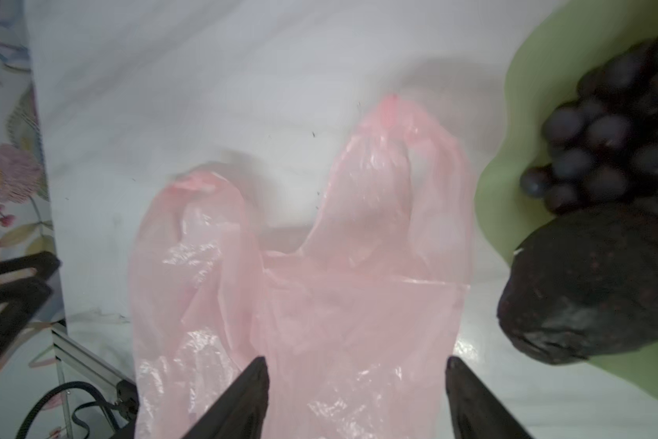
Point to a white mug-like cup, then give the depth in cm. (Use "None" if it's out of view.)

None

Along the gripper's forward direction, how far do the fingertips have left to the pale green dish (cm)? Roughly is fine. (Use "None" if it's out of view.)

9

